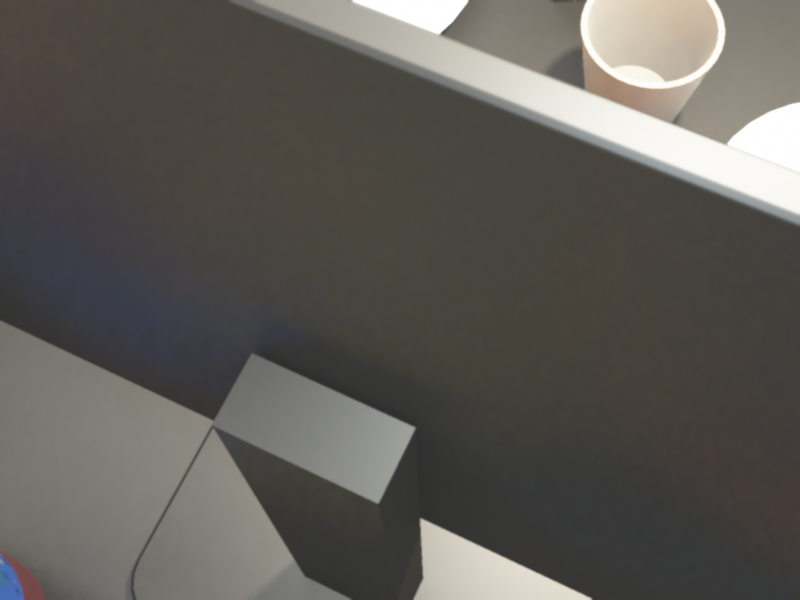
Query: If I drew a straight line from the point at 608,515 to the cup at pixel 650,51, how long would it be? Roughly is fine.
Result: 0.43 m
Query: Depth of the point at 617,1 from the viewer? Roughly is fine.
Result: 0.67 m
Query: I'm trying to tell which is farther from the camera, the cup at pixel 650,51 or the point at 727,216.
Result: the cup at pixel 650,51
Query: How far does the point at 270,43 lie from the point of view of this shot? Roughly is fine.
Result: 0.19 m
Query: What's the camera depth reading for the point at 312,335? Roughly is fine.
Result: 0.32 m
